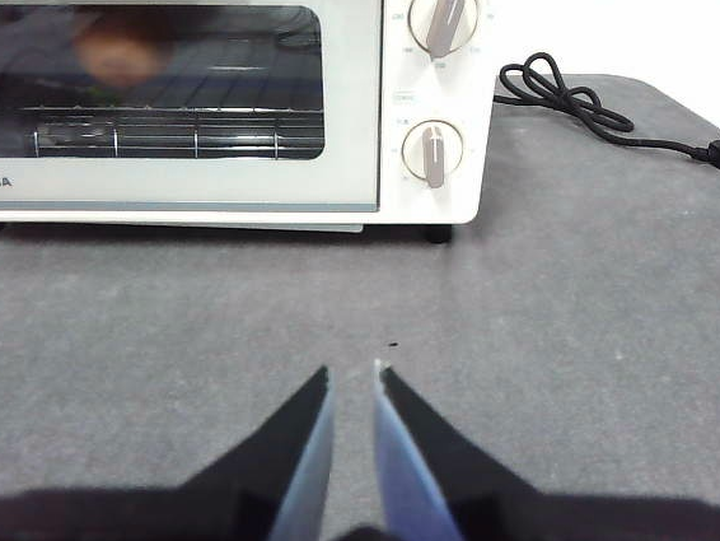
- depth of the oven at pixel (363, 117): 0.335 metres
- depth of the potato at pixel (122, 51): 0.315 metres
- depth of pixel (435, 141): 0.335 metres
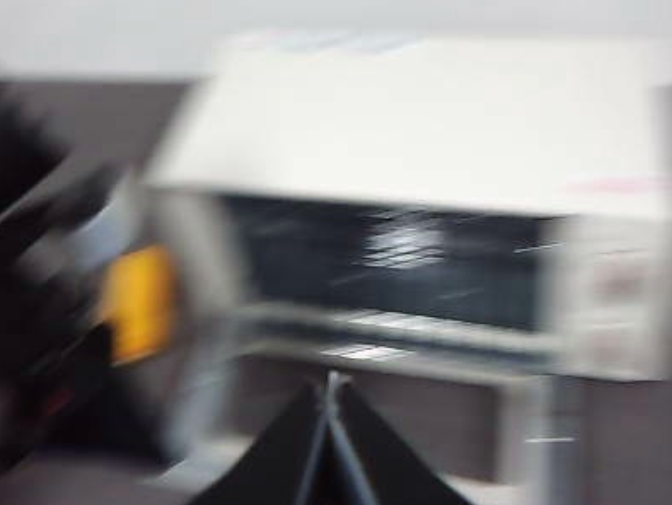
- depth of pixel (270, 480): 0.093 metres
- depth of the oven at pixel (439, 133): 0.544 metres
- depth of pixel (275, 215): 0.552 metres
